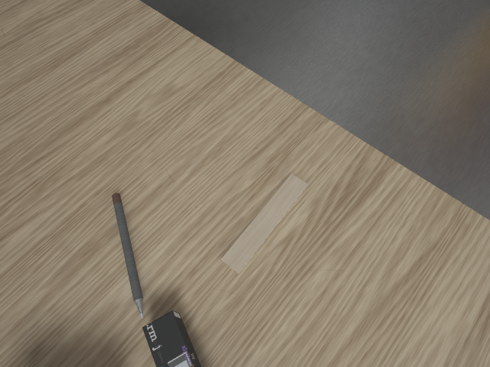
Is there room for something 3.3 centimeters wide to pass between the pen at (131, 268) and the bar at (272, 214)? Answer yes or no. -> Yes.
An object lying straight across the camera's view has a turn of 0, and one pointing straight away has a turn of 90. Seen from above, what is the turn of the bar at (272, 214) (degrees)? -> 52 deg.
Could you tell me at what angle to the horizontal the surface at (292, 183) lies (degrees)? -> 0 deg.
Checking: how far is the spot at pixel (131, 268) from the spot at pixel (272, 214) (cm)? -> 13.5 centimeters.
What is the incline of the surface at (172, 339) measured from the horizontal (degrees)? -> 0 deg.
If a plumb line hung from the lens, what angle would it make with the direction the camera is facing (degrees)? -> 27 deg.
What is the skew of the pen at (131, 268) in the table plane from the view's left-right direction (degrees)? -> 69 deg.
